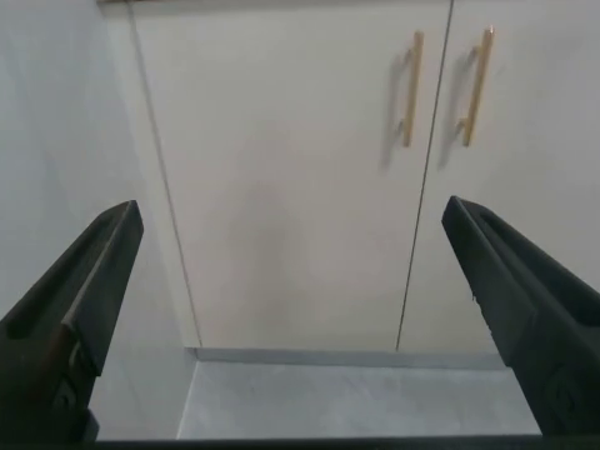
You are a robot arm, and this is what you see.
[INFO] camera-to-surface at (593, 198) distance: 0.664 m
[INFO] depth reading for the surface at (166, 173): 0.615 m
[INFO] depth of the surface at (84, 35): 0.476 m
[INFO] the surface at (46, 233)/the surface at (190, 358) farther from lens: the surface at (190, 358)
